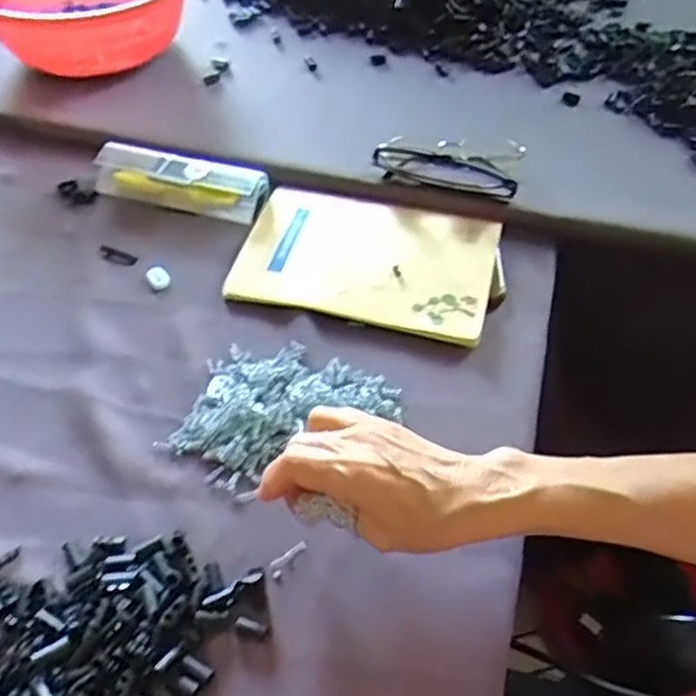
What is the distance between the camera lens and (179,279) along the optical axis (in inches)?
22.22

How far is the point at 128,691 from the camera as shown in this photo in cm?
35.9

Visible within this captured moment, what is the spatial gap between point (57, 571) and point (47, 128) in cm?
46.6

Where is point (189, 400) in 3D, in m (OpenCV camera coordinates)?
(-0.113, 0.037, 0.484)

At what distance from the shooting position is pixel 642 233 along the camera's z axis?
0.56 meters

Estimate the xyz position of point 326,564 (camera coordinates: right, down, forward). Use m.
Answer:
(-0.013, 0.131, 0.410)

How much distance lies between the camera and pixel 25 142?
0.68 m

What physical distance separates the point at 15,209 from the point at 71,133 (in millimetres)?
102

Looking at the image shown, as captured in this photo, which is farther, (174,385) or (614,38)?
(614,38)

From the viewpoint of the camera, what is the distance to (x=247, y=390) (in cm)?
47.9

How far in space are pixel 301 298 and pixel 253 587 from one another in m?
0.23

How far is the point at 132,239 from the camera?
593 millimetres

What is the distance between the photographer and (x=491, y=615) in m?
0.39

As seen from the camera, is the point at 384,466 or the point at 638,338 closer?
the point at 384,466

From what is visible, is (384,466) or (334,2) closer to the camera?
(384,466)

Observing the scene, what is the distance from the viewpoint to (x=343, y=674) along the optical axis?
14.72 inches

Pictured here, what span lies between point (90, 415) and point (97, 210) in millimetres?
229

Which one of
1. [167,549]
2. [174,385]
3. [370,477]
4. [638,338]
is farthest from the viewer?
[638,338]

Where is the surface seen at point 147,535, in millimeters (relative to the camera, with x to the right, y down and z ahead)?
(-124, 116, 424)

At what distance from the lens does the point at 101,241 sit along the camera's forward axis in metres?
0.59

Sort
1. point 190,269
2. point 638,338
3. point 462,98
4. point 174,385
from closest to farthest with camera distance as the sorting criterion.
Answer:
1. point 174,385
2. point 190,269
3. point 638,338
4. point 462,98

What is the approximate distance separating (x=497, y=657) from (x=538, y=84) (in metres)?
0.60

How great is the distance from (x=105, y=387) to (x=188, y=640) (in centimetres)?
19.9
